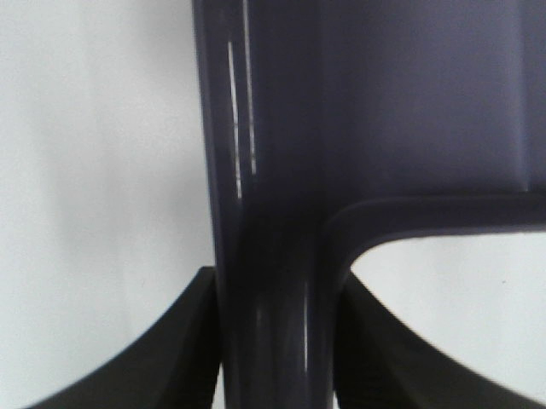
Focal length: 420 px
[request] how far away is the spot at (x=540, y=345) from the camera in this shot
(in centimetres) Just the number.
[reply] 22.7
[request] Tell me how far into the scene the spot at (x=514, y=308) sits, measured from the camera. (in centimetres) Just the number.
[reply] 21.7
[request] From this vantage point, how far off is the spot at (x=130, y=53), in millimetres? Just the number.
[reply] 166
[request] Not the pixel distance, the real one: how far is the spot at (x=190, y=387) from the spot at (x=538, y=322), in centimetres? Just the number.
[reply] 21.5
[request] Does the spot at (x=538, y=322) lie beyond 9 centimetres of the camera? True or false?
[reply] True
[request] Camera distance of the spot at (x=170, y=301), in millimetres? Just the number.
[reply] 191
